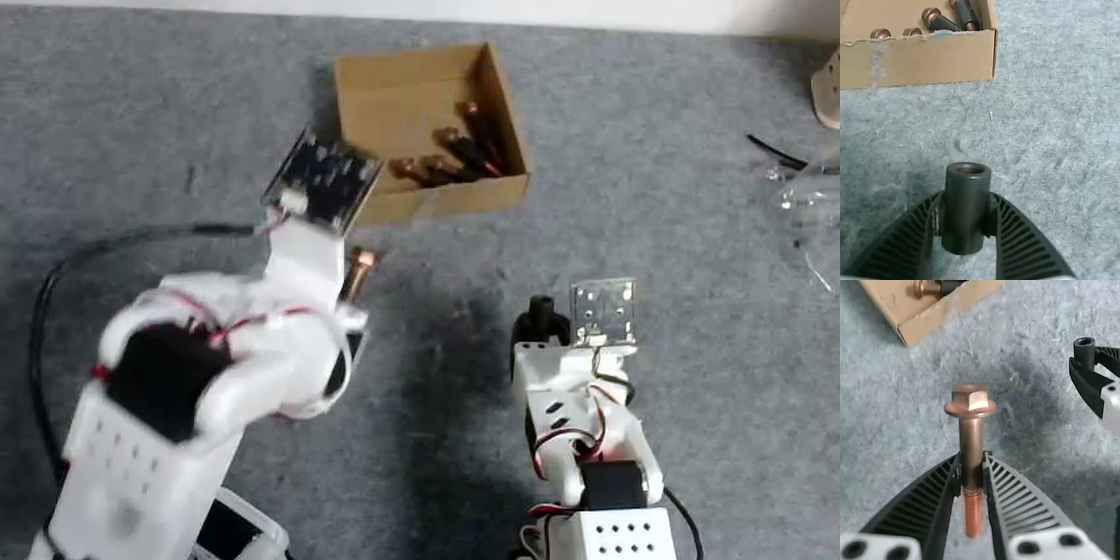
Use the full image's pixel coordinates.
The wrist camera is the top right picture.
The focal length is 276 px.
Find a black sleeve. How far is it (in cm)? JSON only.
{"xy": [965, 205], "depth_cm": 11.0}
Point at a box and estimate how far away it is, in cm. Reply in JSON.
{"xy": [894, 58], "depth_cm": 21.1}
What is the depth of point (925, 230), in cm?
9.6
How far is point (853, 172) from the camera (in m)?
0.196
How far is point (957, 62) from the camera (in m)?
0.222
